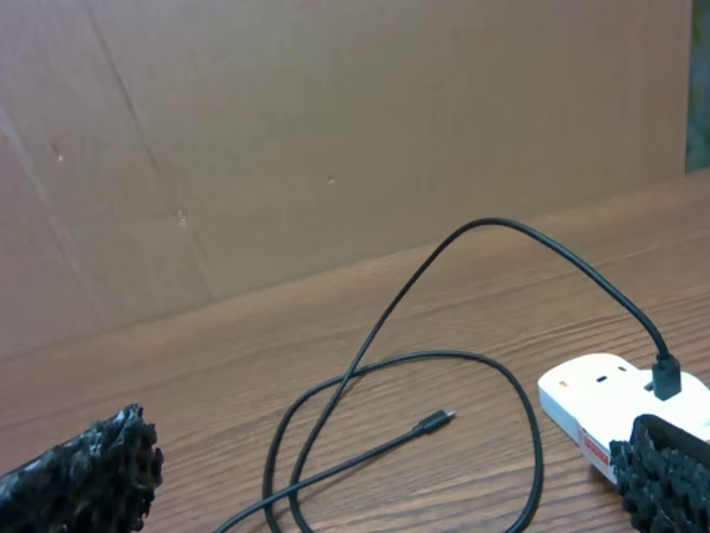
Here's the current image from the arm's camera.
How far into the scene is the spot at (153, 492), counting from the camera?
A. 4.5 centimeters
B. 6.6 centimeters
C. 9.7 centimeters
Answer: C
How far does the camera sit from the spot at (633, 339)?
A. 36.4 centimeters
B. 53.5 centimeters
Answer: A
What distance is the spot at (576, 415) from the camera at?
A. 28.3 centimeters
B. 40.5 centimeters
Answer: A
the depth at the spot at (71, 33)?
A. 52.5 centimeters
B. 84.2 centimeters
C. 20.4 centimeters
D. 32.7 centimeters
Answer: A
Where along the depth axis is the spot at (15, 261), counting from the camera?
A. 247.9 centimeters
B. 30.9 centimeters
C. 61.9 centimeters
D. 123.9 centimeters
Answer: C
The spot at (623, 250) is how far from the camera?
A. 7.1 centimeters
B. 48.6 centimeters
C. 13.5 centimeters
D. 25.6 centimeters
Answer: B
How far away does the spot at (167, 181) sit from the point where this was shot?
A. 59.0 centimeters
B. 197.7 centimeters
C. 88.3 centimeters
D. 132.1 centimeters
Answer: A
